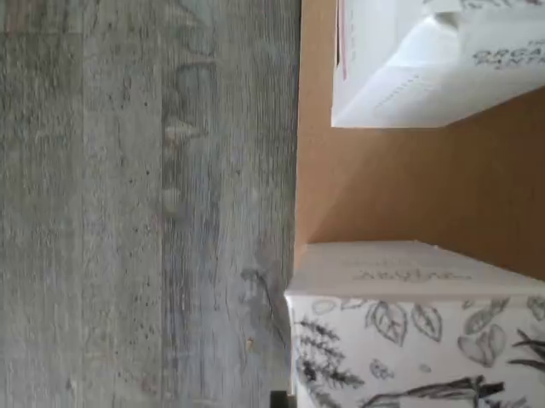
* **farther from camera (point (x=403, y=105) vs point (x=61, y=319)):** Point (x=61, y=319)
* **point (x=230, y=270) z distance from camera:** 37.2 cm
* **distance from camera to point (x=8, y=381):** 36.8 cm
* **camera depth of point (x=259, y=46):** 36.7 cm
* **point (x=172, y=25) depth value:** 36.4 cm
